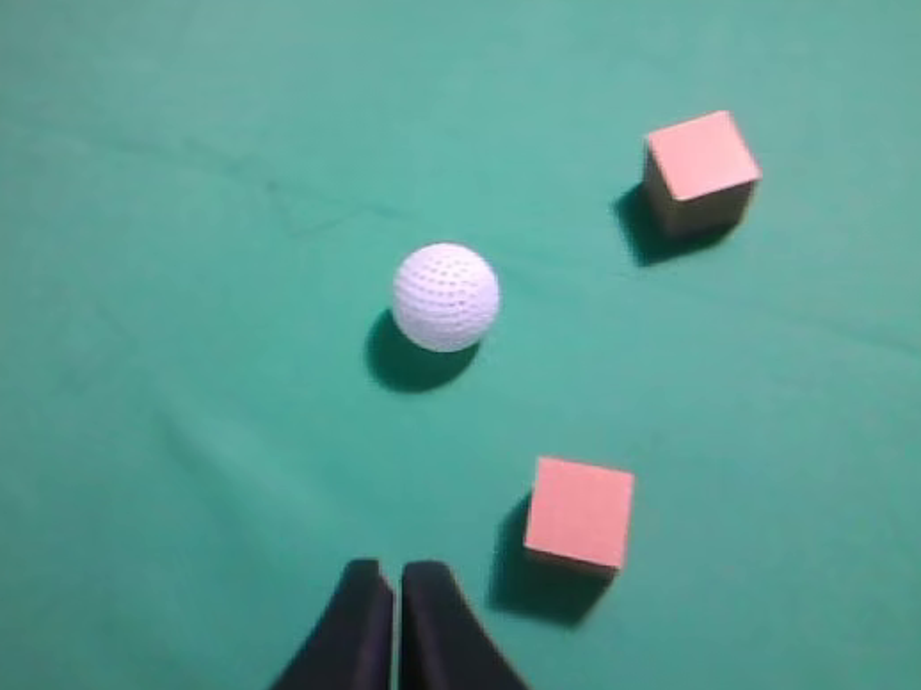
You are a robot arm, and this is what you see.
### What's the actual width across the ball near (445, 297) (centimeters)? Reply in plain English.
The real-world width of the ball near (445, 297) is close to 3.9 cm.

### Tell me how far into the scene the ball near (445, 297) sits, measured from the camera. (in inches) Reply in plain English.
In this image, the depth of the ball near (445, 297) is roughly 12.2 in.

